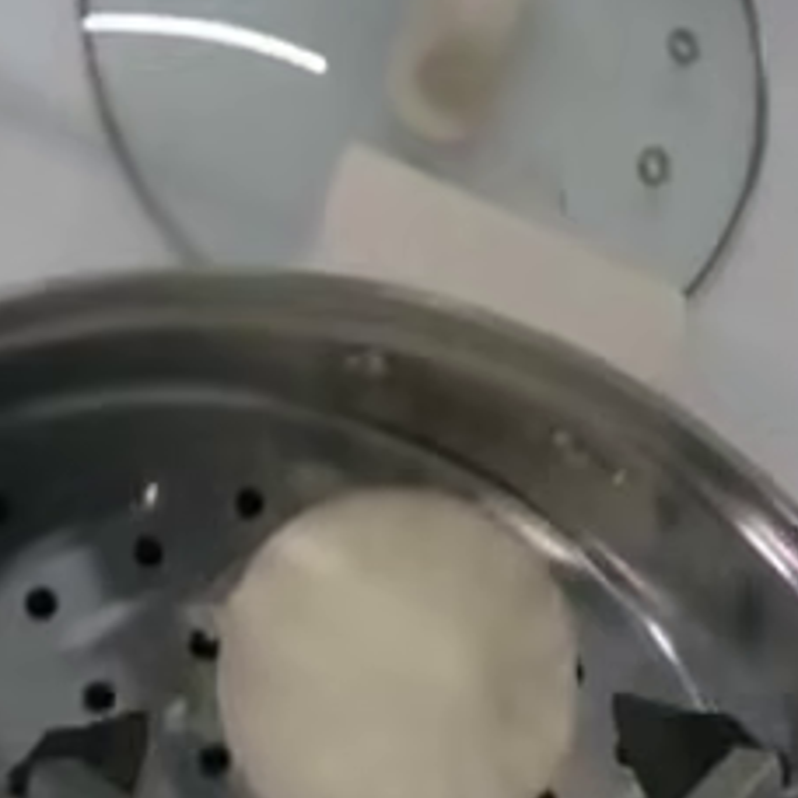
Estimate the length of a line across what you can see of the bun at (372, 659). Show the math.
Real span ~ 7.0 cm
Edge pixels: (218, 659), (579, 659)
Span in the image = 579 - 218 = 361 px
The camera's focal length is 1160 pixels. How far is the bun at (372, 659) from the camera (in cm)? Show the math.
Distance = focal length * real span / span in the image = 1160 * 7.0 / 361 = 22.5 cm
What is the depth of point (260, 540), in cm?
25.1
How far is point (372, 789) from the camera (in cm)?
21.4
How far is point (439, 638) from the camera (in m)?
0.213
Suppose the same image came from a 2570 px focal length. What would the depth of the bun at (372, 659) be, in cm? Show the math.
Distance = focal length * real span / span in the image = 2570 * 7.0 / 361 = 49.8 cm
